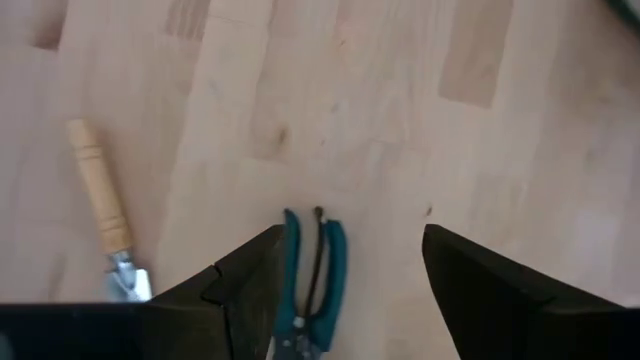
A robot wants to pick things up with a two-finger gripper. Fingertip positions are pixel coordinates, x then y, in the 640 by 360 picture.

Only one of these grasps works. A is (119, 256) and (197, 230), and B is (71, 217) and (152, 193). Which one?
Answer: B

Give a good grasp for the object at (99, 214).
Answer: [[87, 215], [137, 200]]

